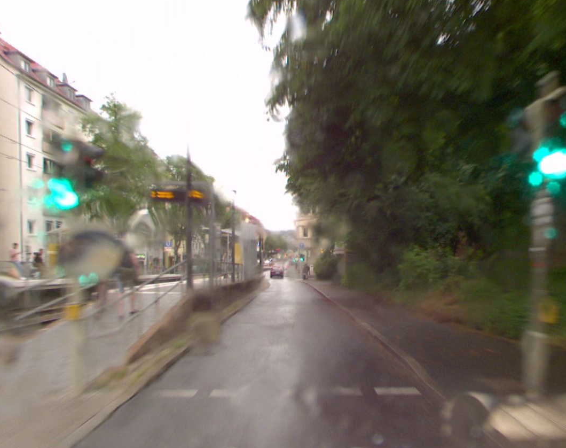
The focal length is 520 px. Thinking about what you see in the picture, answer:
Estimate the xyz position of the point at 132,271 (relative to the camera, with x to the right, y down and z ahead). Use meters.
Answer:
(-2.98, 0.95, 10.34)

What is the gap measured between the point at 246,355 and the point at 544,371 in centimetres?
484

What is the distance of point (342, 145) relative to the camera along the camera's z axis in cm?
1103

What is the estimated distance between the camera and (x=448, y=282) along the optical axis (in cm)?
1588

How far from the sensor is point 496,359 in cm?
755

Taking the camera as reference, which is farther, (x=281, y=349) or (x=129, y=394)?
(x=281, y=349)

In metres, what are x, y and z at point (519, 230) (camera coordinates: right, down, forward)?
(5.09, 0.14, 11.01)

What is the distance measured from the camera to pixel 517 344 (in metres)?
8.69

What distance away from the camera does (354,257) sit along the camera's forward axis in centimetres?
4387

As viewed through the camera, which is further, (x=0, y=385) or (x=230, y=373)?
(x=230, y=373)

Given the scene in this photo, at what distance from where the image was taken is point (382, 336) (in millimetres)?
10541

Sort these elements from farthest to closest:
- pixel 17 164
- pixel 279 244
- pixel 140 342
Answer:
pixel 279 244 > pixel 17 164 > pixel 140 342

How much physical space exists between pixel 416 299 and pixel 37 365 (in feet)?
41.0

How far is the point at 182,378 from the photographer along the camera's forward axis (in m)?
7.27

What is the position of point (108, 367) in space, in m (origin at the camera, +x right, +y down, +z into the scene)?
(-2.45, 1.99, 7.22)

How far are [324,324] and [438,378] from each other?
6871 mm

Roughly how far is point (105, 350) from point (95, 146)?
10.7 ft

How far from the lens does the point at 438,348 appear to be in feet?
28.7

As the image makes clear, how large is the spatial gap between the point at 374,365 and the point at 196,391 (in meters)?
2.89

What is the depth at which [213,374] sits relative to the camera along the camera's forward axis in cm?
738

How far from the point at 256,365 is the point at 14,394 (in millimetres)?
3385

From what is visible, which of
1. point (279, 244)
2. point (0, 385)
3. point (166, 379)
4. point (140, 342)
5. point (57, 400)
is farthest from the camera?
point (279, 244)

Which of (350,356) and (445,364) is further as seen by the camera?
(350,356)
